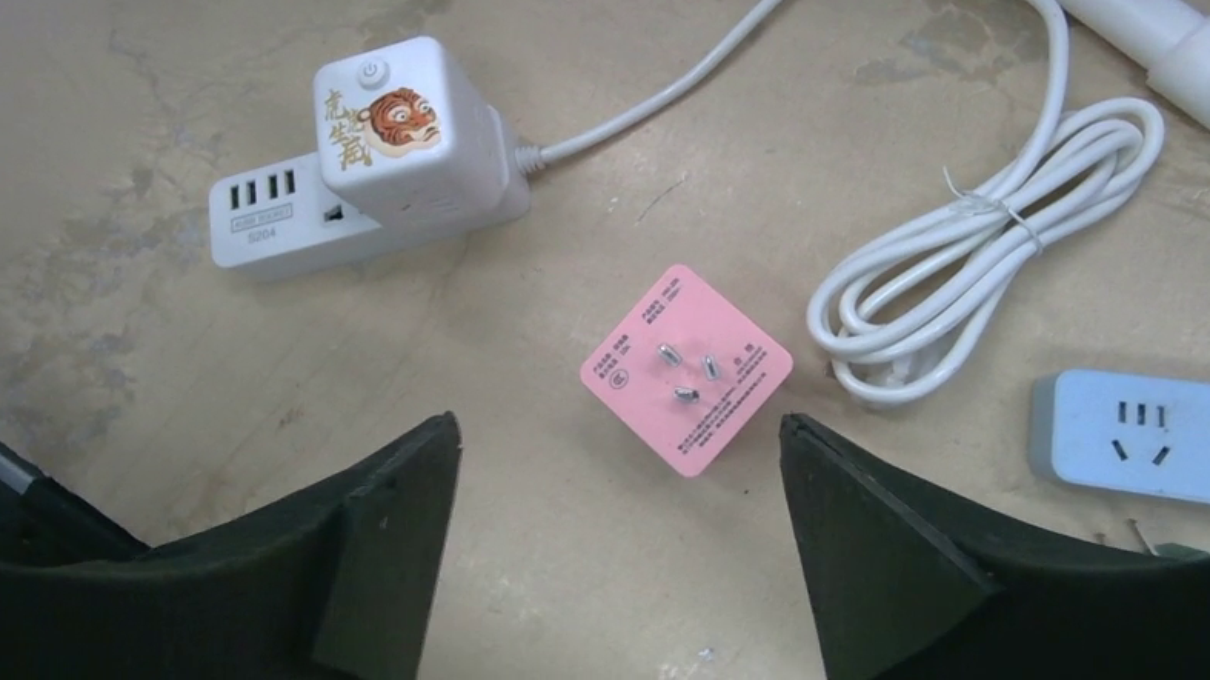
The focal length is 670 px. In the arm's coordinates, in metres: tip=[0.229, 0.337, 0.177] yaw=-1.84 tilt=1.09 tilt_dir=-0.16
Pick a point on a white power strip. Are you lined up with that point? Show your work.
White power strip: at (1140, 434)
Going straight down, the gripper lands at: (678, 463)
Error right in the image ~ 0.170 m
Error up in the image ~ 0.008 m
Image right, in the arm's axes = (cos(yaw), sin(yaw)) = (cos(-1.84), sin(-1.84)) = (-0.266, -0.964)
Image up, in the arm's axes = (-sin(yaw), cos(yaw)) = (0.964, -0.266)
Move = error right * image right + error up * image up = 0.170 * (-0.266, -0.964) + 0.008 * (0.964, -0.266) = (-0.038, -0.166) m
Target = tip + move = (0.229, 0.337) + (-0.038, -0.166) = (0.191, 0.171) m
Length of the move = sqrt((-0.038)**2 + (-0.166)**2) = 0.170 m
Lined up (within 0.02 m)? 0.170 >= 0.02, so no
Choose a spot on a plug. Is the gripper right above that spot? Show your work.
Plug: at (411, 179)
Going straight down, the gripper lands at: (678, 463)
Error right in the image ~ -0.097 m
Error up in the image ~ 0.107 m
Image right, in the arm's axes = (cos(yaw), sin(yaw)) = (cos(-1.84), sin(-1.84)) = (-0.266, -0.964)
Image up, in the arm's axes = (-sin(yaw), cos(yaw)) = (0.964, -0.266)
Move = error right * image right + error up * image up = -0.097 * (-0.266, -0.964) + 0.107 * (0.964, -0.266) = (0.129, 0.065) m
Target = tip + move = (0.229, 0.337) + (0.129, 0.065) = (0.358, 0.402) m
Length of the move = sqrt(0.129**2 + 0.065**2) = 0.144 m
Lined up (within 0.02 m)? 0.144 >= 0.02, so no
